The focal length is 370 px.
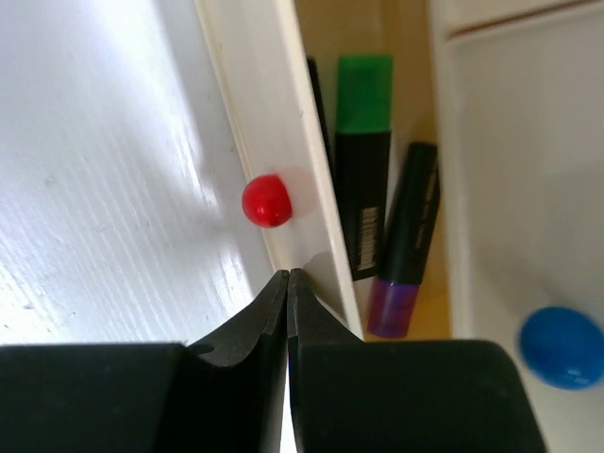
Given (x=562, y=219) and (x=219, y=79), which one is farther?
(x=219, y=79)

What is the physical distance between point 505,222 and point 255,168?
0.096 m

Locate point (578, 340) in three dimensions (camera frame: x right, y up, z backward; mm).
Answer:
(63, -25, -84)

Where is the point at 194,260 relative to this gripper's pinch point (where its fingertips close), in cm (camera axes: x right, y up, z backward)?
(-4.4, 0.5, -1.8)

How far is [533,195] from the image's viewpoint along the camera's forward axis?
8.7cm

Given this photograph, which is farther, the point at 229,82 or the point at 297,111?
the point at 229,82

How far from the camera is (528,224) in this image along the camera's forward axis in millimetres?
90

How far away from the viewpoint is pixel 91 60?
0.429ft

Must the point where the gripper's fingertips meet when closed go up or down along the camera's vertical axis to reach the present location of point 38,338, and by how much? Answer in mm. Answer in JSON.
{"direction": "down", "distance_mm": 24}

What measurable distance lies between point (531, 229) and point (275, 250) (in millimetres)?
108

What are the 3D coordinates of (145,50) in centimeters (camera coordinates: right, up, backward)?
(-5.9, 6.6, -13.7)

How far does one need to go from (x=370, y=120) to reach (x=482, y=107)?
75 mm

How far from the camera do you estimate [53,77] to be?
128mm

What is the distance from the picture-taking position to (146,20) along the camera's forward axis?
0.135 m

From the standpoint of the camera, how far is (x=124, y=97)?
0.138m

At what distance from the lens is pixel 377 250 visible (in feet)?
0.645

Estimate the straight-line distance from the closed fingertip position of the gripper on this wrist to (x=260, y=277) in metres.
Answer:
0.038

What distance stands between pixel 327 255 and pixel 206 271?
0.079 m

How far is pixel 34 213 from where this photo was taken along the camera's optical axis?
136 mm

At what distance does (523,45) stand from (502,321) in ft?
0.243

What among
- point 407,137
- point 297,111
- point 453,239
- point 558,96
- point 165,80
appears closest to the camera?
point 558,96

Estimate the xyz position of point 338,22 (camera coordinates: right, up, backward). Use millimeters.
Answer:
(14, 87, -156)

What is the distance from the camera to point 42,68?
0.412 ft

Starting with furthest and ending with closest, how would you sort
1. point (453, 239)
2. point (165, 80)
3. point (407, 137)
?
1. point (407, 137)
2. point (165, 80)
3. point (453, 239)

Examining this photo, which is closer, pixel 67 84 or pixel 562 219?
pixel 562 219

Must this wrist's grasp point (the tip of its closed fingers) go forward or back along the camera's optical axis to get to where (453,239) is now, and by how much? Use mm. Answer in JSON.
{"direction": "back", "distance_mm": 34}

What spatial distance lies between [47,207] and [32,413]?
0.431ft
